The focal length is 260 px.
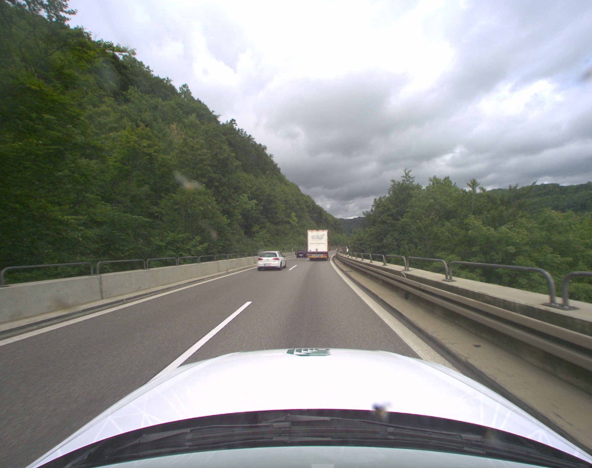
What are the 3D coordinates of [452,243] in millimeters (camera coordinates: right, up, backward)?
(11091, -686, -18267)

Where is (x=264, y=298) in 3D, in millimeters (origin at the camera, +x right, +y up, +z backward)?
(-935, -1978, -8052)

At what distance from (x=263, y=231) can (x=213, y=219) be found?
3871 centimetres

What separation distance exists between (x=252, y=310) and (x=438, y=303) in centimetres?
417

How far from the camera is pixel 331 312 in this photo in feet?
20.3

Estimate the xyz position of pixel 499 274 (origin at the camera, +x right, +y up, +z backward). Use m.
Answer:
(13.37, -2.65, -16.77)

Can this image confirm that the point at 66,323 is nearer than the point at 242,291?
Yes

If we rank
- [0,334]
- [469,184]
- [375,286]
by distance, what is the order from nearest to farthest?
1. [0,334]
2. [375,286]
3. [469,184]

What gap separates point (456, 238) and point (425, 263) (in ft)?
22.6

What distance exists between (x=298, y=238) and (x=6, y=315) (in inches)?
2902

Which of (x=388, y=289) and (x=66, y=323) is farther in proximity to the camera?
(x=388, y=289)

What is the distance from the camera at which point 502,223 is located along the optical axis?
17232mm

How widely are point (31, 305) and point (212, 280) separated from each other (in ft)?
25.1

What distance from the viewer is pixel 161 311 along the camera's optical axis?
6.72 m

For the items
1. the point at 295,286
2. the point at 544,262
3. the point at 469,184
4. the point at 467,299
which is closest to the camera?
the point at 467,299

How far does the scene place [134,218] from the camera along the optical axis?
17.1 meters

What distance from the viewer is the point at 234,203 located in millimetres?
26461

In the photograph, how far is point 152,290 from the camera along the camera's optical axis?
9.43 m

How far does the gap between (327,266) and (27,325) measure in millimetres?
19102

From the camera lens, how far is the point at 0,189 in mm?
9492

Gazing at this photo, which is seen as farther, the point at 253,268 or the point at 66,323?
the point at 253,268

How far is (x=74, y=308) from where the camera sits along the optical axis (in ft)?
22.0

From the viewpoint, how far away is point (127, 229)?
680 inches
